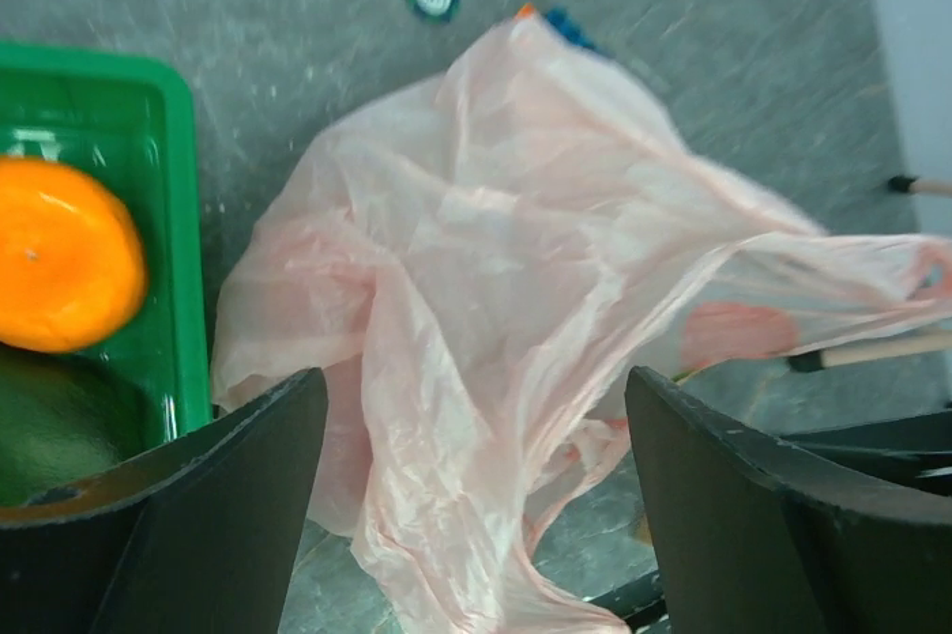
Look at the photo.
After the wrist spins the camera 180 degrees about its viewing axis, where does the orange ball at pixel 26,245 appear, left or right?
Answer:
right
Is the orange ball at pixel 26,245's pixel x-coordinate greater than half the image width?
Answer:
no
